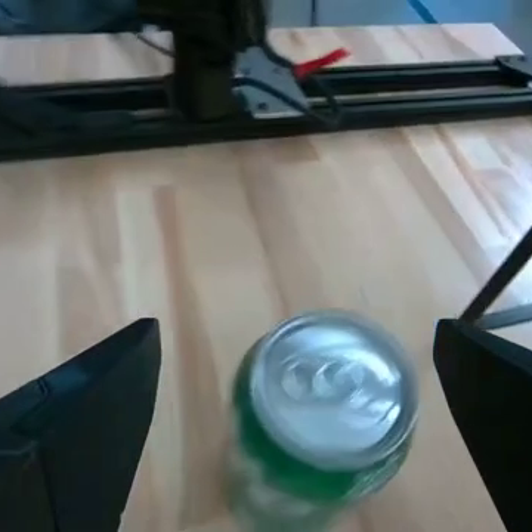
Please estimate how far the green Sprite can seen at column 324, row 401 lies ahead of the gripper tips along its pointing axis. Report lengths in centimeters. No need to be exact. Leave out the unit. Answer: 3
